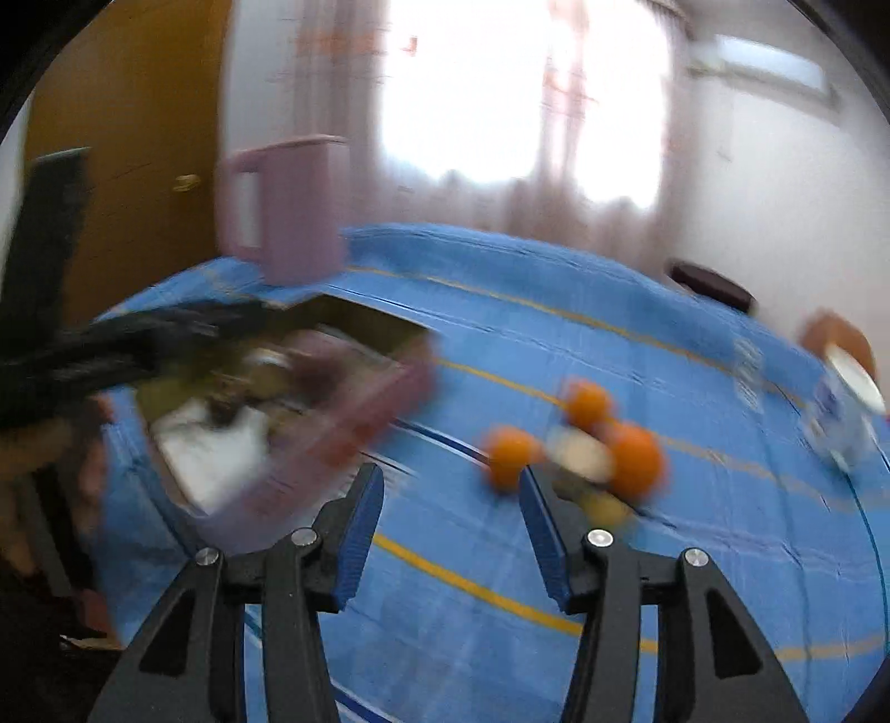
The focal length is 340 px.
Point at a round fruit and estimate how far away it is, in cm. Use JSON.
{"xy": [511, 447], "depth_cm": 17.9}
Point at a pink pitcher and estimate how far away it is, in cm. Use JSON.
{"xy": [301, 174], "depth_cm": 35.6}
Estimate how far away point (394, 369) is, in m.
0.201
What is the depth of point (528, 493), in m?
0.100
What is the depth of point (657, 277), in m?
1.998
